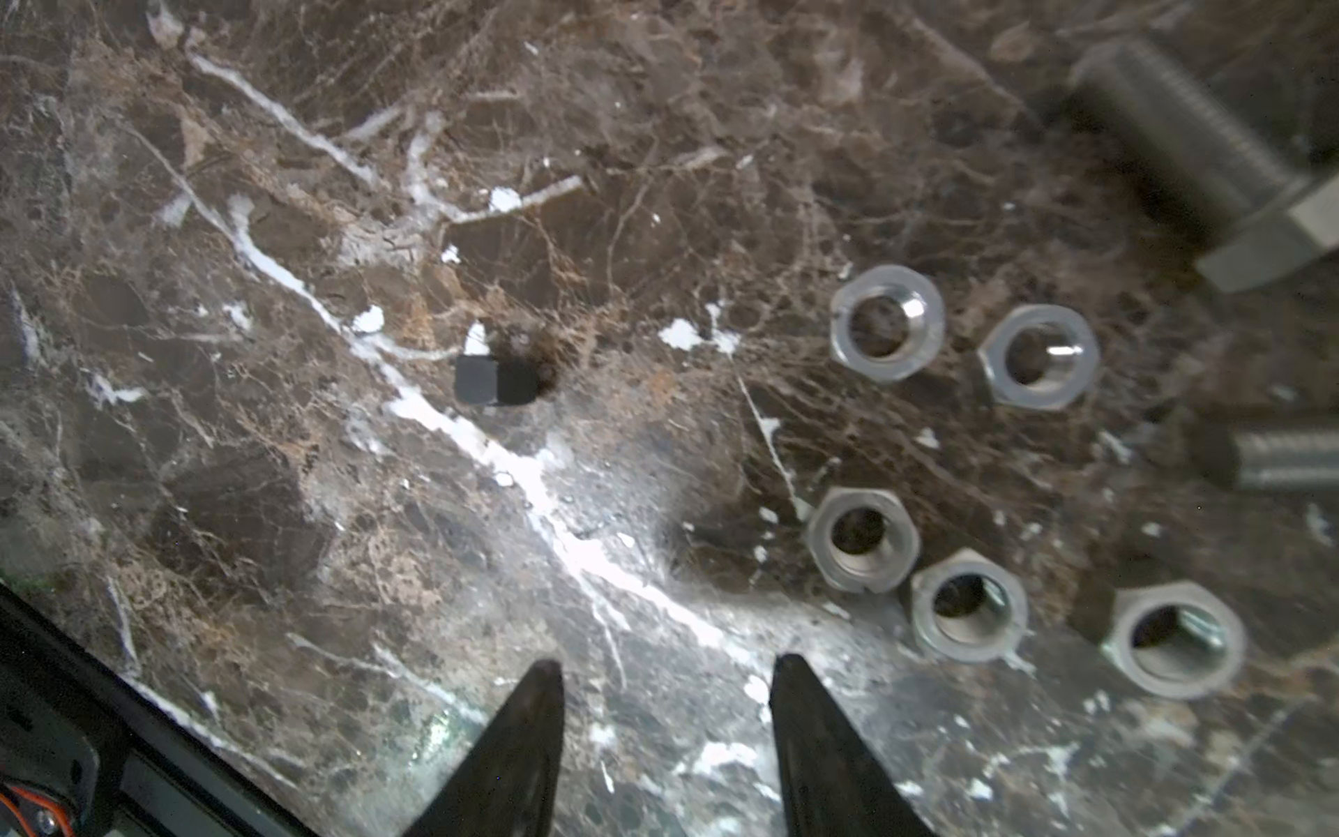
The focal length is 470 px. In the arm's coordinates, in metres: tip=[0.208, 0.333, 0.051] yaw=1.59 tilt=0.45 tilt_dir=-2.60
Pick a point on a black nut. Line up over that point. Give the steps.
Black nut: pixel (495, 381)
Where the gripper would land: (703, 594)
Gap right in the image ≈ -0.051 m
Gap up in the image ≈ 0.056 m
Image right, in the arm's axes = (cos(yaw), sin(yaw)) = (cos(1.59), sin(1.59)) = (-0.019, 1.000)
Image up, in the arm's axes = (-sin(yaw), cos(yaw)) = (-1.000, -0.019)
Move = gap right × image right + gap up × image up = -0.051 × (-0.019, 1.000) + 0.056 × (-1.000, -0.019) = (-0.055, -0.052) m
New position = tip + move = (0.208, 0.333) + (-0.055, -0.052) = (0.153, 0.281) m
Length of the move = √((-0.055)² + (-0.052)²) = 0.076 m
Already lined up (within 0.02 m)? 0.076 ≥ 0.02, so no
